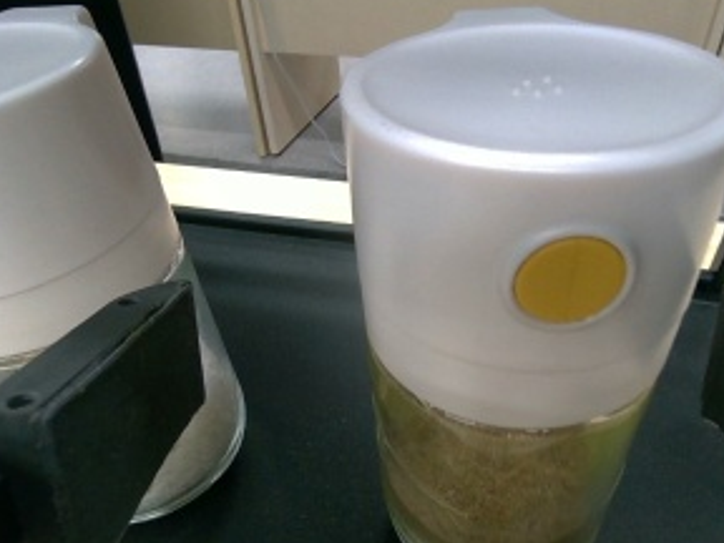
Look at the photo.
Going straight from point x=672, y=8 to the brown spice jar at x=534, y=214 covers 141.8 centimeters.
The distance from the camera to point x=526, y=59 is 8.7 centimeters.
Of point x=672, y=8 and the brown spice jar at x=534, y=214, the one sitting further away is point x=672, y=8.
